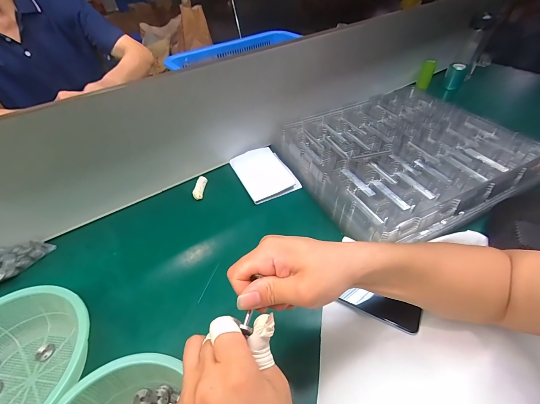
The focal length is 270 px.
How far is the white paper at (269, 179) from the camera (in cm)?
58.3
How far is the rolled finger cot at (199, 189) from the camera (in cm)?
56.3
